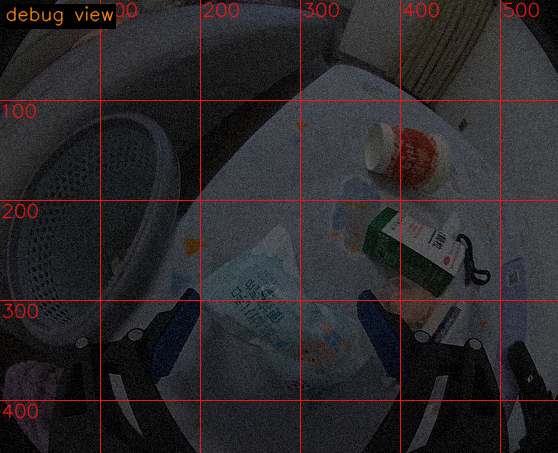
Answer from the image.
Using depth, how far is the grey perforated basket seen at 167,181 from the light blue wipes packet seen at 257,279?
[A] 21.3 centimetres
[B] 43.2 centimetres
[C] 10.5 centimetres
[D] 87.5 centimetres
[C]
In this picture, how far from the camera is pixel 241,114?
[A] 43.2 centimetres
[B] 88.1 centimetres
[B]
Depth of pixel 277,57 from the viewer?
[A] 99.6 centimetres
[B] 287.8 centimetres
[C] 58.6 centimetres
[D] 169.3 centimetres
[C]
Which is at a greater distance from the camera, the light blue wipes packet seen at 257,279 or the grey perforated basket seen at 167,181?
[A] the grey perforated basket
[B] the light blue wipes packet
[A]
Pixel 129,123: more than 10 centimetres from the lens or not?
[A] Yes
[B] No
[A]
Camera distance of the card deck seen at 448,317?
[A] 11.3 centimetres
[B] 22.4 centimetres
[A]
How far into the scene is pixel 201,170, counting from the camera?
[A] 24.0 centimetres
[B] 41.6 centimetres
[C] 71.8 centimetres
[C]
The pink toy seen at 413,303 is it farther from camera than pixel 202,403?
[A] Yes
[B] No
[A]
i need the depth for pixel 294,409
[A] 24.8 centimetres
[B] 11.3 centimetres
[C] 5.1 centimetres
[B]
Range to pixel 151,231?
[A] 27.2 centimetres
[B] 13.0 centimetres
[B]
